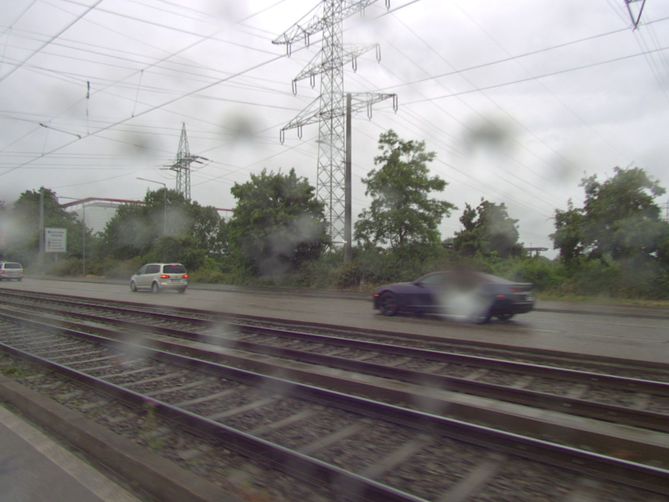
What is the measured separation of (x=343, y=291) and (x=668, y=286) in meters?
15.4

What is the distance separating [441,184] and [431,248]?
3.86 meters

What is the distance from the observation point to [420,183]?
26.5 metres

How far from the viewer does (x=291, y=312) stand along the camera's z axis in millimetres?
15597

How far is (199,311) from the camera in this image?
50.4 ft

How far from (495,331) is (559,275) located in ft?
51.4

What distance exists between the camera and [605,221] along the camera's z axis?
63.4ft

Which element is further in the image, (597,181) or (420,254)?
(420,254)

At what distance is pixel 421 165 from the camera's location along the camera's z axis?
2731 centimetres

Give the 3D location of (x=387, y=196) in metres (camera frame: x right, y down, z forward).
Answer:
(3.48, -3.51, 30.12)

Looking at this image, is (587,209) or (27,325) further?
(587,209)

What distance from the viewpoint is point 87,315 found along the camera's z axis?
14.9 meters

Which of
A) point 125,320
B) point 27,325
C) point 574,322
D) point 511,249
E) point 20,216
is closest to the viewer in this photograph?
point 574,322

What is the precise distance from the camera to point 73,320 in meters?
13.3

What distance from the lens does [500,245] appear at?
3562 cm

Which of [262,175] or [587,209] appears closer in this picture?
[587,209]

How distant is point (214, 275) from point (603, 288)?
27.3 m

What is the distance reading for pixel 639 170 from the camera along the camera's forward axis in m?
19.1

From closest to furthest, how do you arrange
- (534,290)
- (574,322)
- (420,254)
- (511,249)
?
1. (574,322)
2. (534,290)
3. (420,254)
4. (511,249)

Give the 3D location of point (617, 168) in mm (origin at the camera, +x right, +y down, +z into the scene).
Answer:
(12656, -3615, 20653)

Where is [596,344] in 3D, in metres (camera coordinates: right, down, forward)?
(5.08, 1.77, 8.94)

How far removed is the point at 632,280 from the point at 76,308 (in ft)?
73.8

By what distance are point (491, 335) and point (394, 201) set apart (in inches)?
652
